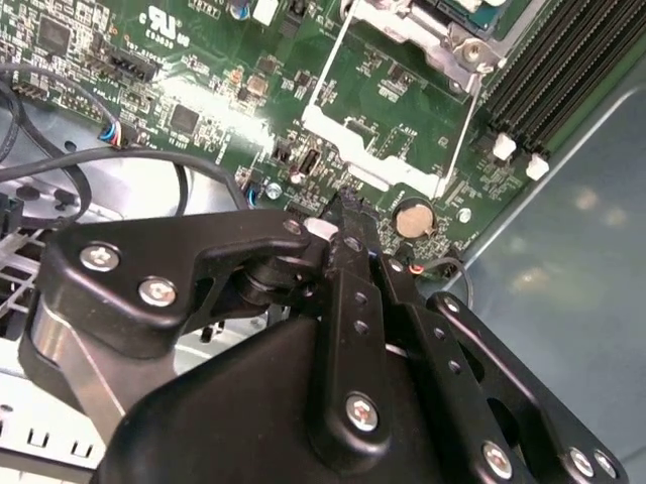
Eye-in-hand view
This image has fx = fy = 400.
1. From where this photo was taken, how far away is pixel x=395, y=272? A rough figure will do.
0.12 m
2. So is pixel x=588, y=155 further from the camera than 0.43 m, would you say? Reply YES or NO.
NO
3. Need depth of pixel x=372, y=71 from the camera. A rough figure will do.
0.17 m
4. pixel x=382, y=82 further than 0.4 m from cam
Reply YES or NO.
NO
5. What's the distance between pixel x=301, y=245 and pixel x=382, y=82? A rough figure will do.
0.10 m
6. What distance is pixel x=155, y=236 from the camera at? A rough figure will do.
0.08 m
